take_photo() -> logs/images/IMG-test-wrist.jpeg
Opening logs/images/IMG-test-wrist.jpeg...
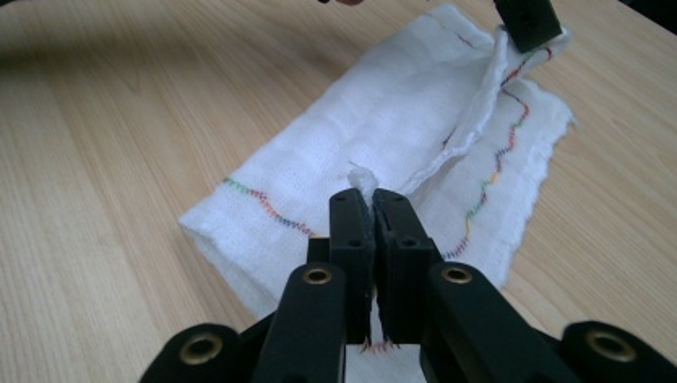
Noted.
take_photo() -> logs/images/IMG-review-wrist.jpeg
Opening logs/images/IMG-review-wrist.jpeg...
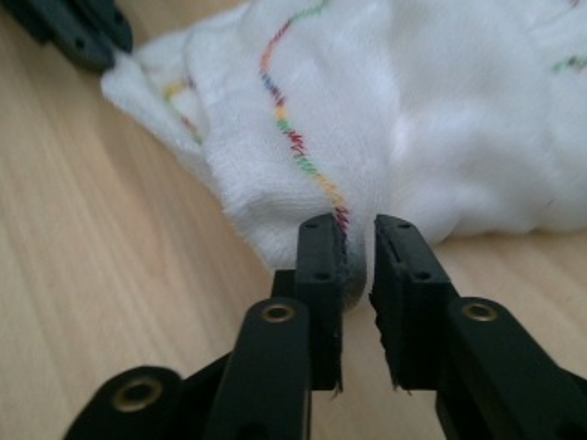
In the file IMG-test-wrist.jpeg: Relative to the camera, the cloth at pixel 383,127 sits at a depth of 8.8 inches.
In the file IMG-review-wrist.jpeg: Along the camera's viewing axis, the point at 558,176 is 4.5 inches out.
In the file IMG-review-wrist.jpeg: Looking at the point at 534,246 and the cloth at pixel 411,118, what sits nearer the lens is the cloth at pixel 411,118.
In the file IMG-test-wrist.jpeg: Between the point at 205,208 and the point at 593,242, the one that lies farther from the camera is the point at 593,242.
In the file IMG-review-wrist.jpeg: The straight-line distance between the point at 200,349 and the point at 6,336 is 2.4 inches.
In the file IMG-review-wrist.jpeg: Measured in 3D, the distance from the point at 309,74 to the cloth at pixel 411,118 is 1.4 inches.
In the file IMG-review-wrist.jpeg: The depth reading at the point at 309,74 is 4.8 inches.
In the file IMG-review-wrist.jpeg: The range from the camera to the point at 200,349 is 5.1 inches.
